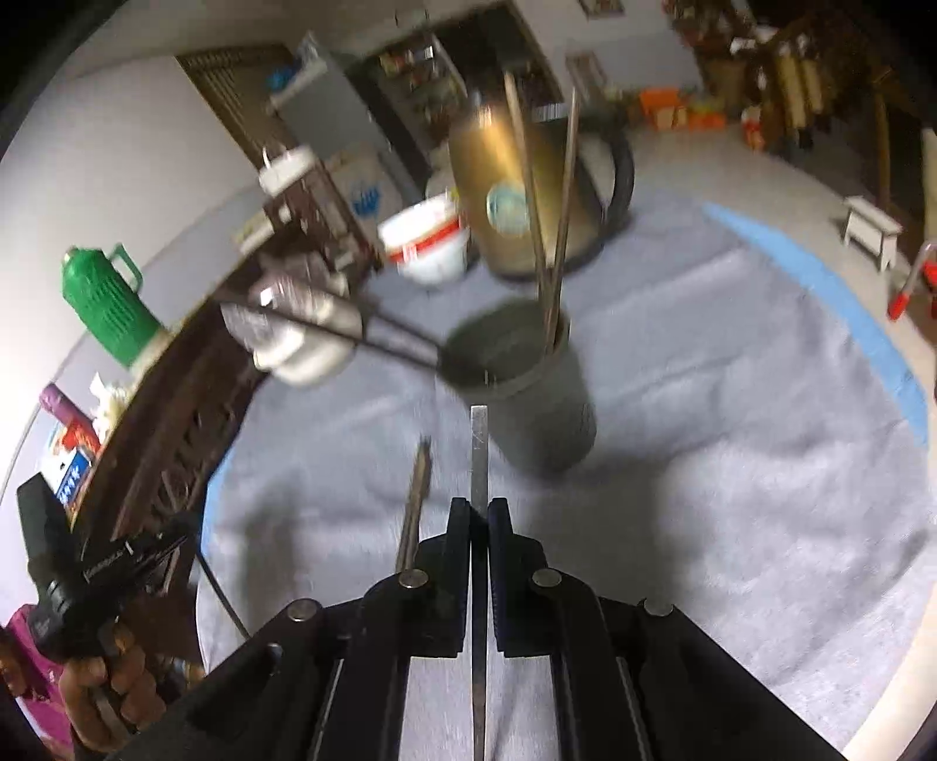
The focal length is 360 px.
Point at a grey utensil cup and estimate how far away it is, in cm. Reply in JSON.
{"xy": [541, 415], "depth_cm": 20.0}
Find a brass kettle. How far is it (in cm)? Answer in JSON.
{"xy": [483, 149], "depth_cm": 29.5}
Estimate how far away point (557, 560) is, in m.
0.207
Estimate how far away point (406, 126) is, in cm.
241.1
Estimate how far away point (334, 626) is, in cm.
6.6
